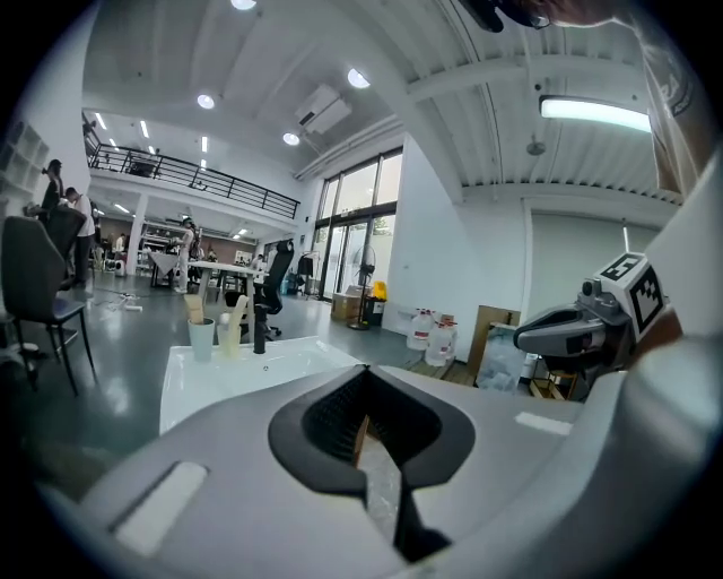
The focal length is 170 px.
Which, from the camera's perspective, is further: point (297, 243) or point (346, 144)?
point (297, 243)

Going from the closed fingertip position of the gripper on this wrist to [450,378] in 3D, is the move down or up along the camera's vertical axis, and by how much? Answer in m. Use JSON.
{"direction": "down", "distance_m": 1.033}

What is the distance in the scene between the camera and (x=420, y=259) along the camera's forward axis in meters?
2.891

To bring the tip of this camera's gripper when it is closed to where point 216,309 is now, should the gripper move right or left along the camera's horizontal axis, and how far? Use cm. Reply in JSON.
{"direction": "left", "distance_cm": 109.7}

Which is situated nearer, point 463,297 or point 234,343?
point 234,343

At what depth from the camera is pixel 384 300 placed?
10.563 ft

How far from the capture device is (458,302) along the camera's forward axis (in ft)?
8.036

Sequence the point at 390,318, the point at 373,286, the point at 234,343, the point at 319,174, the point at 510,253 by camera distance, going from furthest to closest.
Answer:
the point at 319,174, the point at 373,286, the point at 390,318, the point at 510,253, the point at 234,343

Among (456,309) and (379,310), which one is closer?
(456,309)

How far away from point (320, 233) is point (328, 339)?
4160 mm

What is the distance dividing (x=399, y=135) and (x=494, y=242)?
11.055 ft

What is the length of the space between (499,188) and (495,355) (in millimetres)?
2441

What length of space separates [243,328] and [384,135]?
190.83 inches

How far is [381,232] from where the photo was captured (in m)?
3.860

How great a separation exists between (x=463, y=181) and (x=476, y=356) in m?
2.690

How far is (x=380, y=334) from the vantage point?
2.688 meters

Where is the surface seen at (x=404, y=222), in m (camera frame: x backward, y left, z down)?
(-3.126, -0.768, -1.252)

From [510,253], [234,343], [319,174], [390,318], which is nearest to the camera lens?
[234,343]

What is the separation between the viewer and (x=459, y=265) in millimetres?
2471

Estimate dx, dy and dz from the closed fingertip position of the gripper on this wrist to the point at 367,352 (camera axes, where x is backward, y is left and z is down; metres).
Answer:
(-1.786, -0.021, 0.702)

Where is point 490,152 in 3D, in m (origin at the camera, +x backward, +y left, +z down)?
(-1.455, -1.522, -1.637)

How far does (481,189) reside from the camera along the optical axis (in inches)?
86.84

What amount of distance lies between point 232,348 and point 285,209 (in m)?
6.414

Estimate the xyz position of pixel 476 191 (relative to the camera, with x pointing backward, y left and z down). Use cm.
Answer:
(-226.8, -179.9, -154.8)

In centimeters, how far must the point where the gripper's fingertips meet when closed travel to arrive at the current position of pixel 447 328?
216.7

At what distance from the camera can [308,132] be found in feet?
12.610

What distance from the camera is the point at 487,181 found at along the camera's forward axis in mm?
2027
